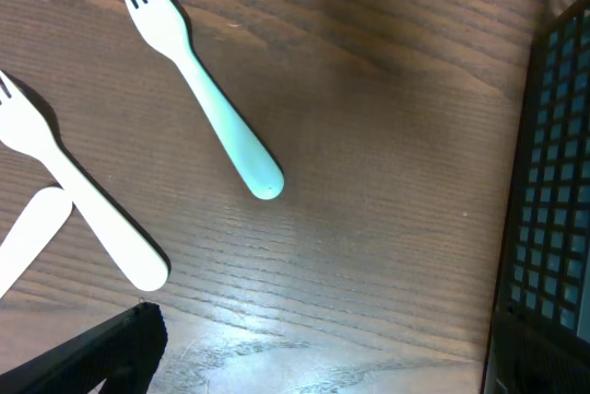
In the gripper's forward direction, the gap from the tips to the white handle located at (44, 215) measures 4.5 inches.
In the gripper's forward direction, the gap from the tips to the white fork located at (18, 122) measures 5.2 inches.
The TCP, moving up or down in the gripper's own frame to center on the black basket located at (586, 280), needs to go 1.2 inches down.
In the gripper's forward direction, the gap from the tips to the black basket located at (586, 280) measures 2.2 inches.
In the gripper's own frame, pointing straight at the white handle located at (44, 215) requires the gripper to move down.
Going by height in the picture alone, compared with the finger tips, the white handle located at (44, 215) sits higher.
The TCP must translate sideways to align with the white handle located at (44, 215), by 6.7 inches left.
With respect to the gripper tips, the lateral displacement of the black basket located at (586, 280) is 4.7 inches right.
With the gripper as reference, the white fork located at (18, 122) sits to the left.
